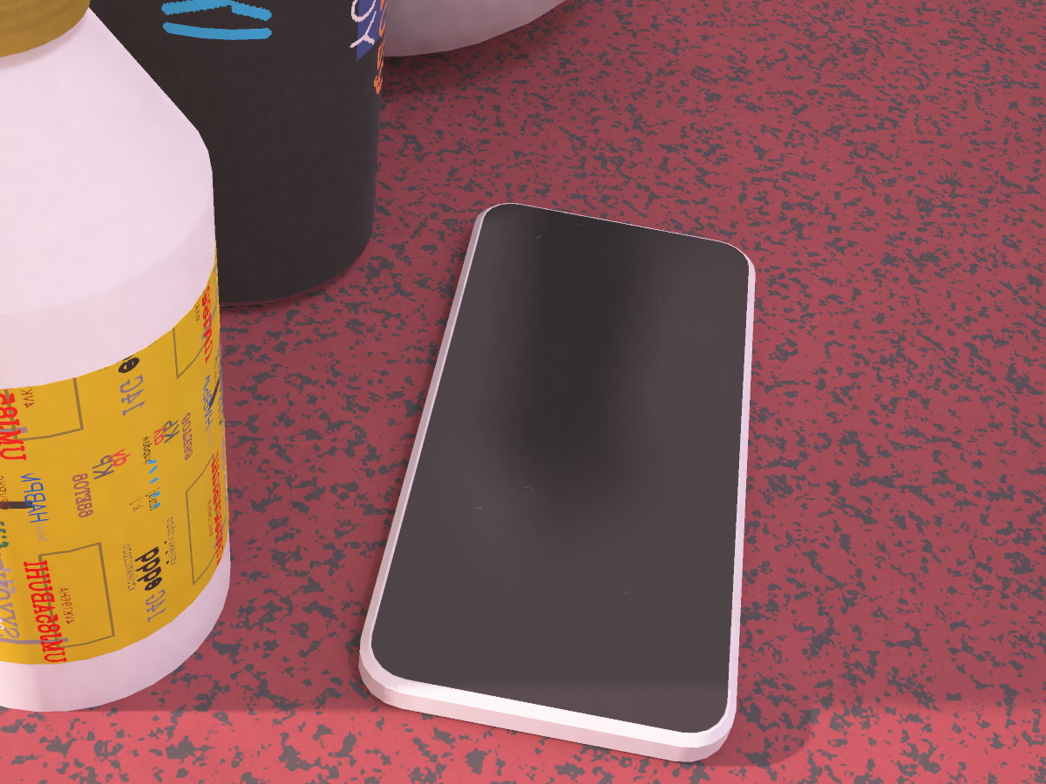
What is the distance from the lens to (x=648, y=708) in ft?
0.83

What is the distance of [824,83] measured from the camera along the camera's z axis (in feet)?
1.38

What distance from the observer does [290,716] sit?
0.25m

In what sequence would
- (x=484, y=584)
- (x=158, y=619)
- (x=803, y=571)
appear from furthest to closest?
(x=803, y=571) → (x=484, y=584) → (x=158, y=619)

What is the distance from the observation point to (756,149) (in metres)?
0.39

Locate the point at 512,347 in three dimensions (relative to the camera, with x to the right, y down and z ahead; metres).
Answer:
(-0.002, -0.010, 0.313)

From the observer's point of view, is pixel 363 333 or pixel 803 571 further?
pixel 363 333

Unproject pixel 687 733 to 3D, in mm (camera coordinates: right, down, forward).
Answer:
(29, 61, 250)

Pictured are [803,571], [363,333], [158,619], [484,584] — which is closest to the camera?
[158,619]

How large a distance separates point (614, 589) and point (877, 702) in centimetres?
5.4

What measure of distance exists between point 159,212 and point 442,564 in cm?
10.2

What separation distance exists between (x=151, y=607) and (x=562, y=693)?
2.89 inches

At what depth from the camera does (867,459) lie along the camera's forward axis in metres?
0.31

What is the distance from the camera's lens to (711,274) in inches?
13.35

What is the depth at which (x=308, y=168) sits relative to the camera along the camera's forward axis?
0.30m

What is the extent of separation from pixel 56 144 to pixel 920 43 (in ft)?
1.09

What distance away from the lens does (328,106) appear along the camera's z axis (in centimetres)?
29.1

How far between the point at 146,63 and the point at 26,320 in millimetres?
108

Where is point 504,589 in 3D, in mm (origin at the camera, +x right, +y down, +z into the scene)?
(-4, 37, 267)

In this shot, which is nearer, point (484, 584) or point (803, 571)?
point (484, 584)

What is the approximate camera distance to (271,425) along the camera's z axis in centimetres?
30.0

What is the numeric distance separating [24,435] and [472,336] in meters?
0.13
